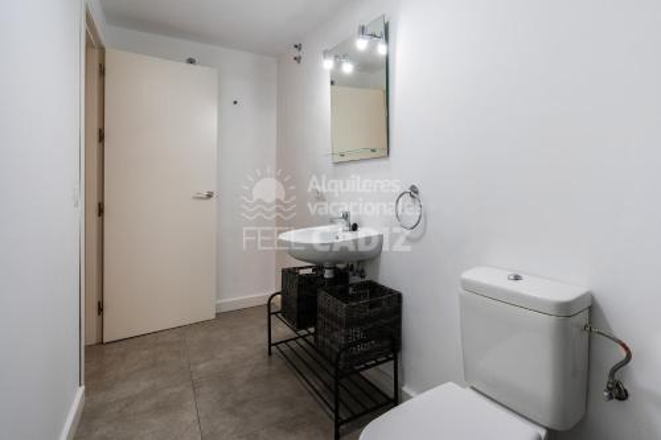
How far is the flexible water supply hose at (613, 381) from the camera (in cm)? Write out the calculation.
Endpoints: (599, 329), (621, 401)
Real size ≈ 21.6 cm
Size in pixels = √((621 − 599)² + (401 − 329)²) = 75 px
Focal length ≈ 340 px
Distance = focal length × real size / size in pixels = 340 × 21.6 / 75 = 97.9 cm
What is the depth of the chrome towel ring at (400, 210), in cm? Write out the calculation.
Endpoints: (408, 186), (414, 230)
Real size ≈ 21.6 cm
Size in pixels = √((414 − 408)² + (230 − 186)²) = 44 px
Distance = focal length × real size / size in pixels = 340 × 21.6 / 44 = 166.9 cm
